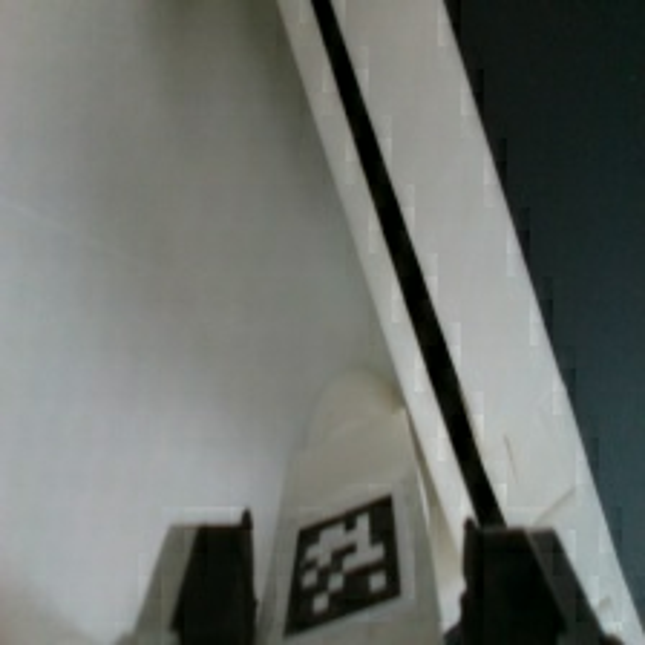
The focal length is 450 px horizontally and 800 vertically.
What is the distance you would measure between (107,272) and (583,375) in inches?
5.70

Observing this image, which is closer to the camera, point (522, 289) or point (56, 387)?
point (522, 289)

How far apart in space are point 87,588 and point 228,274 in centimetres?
8.2

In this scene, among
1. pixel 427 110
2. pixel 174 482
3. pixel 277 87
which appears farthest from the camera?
pixel 174 482

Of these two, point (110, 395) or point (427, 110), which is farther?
point (110, 395)

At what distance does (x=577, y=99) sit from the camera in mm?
124

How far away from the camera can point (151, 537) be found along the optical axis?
0.153 meters

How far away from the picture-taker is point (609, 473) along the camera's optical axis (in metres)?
0.139

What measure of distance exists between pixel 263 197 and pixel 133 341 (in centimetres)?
4.9

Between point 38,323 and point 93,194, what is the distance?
1.24 inches

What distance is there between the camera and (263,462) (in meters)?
0.146

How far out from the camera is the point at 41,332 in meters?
0.145

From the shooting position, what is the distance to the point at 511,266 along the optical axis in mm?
114

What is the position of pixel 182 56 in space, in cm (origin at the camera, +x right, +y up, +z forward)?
(-4.1, 4.2, 12.9)

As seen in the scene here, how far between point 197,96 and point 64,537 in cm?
9.7

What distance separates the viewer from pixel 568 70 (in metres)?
0.124

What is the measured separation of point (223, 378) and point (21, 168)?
0.230 ft

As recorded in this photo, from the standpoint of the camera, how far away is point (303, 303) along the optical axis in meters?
0.138

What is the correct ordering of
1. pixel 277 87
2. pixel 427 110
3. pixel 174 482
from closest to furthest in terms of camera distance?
1. pixel 427 110
2. pixel 277 87
3. pixel 174 482

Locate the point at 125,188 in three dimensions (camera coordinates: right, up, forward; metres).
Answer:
(-0.060, 0.022, 0.136)

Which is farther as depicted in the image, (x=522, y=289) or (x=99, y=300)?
(x=99, y=300)

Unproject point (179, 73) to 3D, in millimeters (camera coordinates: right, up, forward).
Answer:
(-42, 39, 130)

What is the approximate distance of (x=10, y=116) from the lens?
5.35 inches
